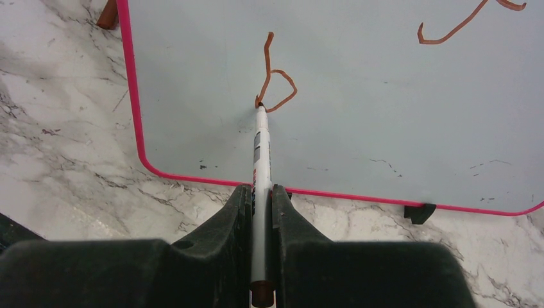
- nearer the camera, the stroke at [267, 61] or the spot at pixel [68, 83]: the stroke at [267, 61]
- nearer the camera, the spot at pixel [86, 161] or the white marker at [260, 145]: the white marker at [260, 145]
- nearer the camera, the spot at pixel [194, 197] or the spot at pixel [269, 63]: the spot at pixel [269, 63]
- nearer the camera, the spot at pixel [149, 95] or the spot at pixel [133, 209]: the spot at pixel [149, 95]
- the white marker at [260, 145] / the stroke at [267, 61] distance: 5.8 cm
- est. distance the spot at pixel [269, 63] to the spot at pixel [133, 209]: 18.4 cm
- measured depth of the spot at pixel [350, 113]: 21.3 cm
